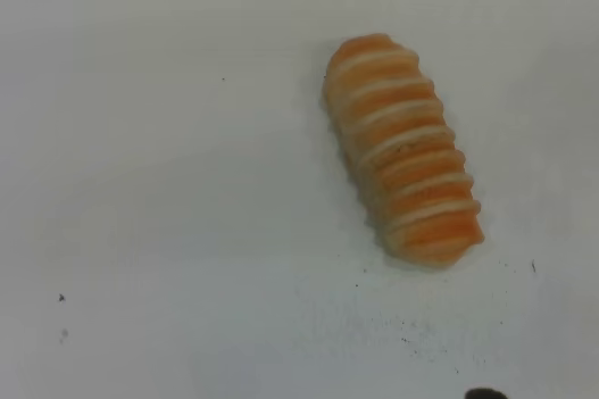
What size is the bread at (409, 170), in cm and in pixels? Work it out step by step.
Physical span ≈ 14.7 cm
Endpoints: (355, 38), (448, 264)
Apparent span = √((448 − 355)² + (264 − 38)²) = 244 px
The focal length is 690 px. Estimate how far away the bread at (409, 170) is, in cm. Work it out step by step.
Depth = focal length × physical span / apparent span = 690 × 14.7 / 244 = 41.6 cm
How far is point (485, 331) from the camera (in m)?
0.41
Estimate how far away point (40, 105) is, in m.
0.42
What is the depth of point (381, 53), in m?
0.41
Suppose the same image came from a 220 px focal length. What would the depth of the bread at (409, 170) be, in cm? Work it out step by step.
Depth = focal length × physical span / apparent span = 220 × 14.7 / 244 = 13.3 cm
